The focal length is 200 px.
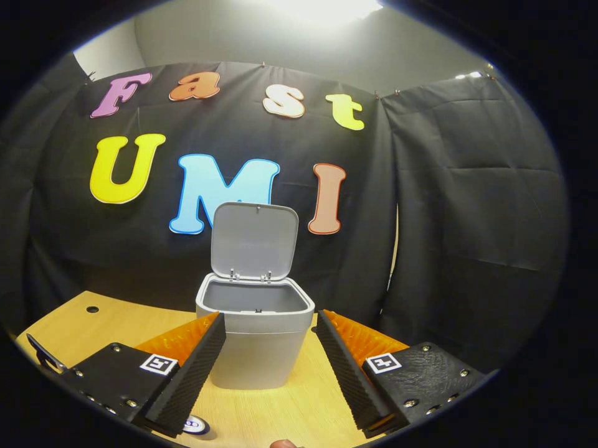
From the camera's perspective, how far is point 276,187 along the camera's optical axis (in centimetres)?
69.6

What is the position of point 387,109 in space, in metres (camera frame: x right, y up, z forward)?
(0.547, 0.751, 0.895)

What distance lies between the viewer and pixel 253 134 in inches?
26.56

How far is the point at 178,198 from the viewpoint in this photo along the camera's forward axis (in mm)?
580

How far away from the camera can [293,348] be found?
311 mm

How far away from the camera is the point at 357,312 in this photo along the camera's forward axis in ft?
2.833

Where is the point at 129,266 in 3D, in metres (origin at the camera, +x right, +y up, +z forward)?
(-0.618, -0.175, 0.520)

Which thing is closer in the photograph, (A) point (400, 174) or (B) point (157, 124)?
(B) point (157, 124)

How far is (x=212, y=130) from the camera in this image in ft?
2.029

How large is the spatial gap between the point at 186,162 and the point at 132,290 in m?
0.604

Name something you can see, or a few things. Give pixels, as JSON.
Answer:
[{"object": "overhead light", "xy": [328, 7]}]

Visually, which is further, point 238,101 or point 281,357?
point 238,101

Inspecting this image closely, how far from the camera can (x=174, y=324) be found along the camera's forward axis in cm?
50.8

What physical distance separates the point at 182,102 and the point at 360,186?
0.885 meters

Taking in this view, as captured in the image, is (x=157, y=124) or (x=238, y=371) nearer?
(x=238, y=371)

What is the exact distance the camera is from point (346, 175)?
81.8 cm

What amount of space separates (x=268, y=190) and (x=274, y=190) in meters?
0.026

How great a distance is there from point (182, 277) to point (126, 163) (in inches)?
21.45
